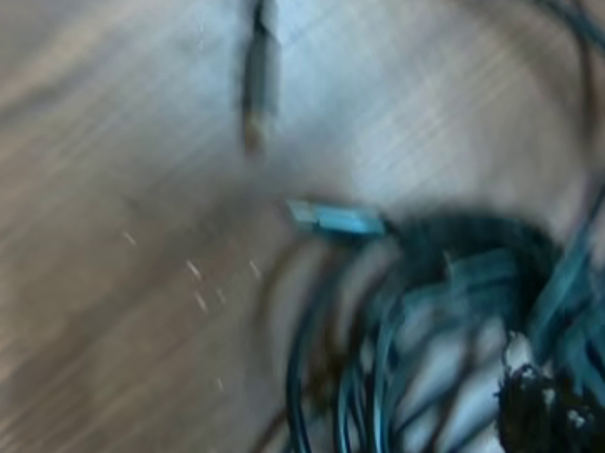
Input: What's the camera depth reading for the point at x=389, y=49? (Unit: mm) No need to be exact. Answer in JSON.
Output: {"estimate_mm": 168}
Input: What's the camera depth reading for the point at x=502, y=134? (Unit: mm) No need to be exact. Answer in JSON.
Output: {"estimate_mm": 174}
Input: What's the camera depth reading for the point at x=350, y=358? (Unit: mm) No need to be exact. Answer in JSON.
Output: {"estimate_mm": 179}
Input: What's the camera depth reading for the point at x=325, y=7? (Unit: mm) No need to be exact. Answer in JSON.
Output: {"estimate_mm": 164}
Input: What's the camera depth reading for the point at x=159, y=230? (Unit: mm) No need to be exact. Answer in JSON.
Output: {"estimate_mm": 169}
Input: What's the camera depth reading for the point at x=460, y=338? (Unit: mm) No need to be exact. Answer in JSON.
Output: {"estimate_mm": 181}
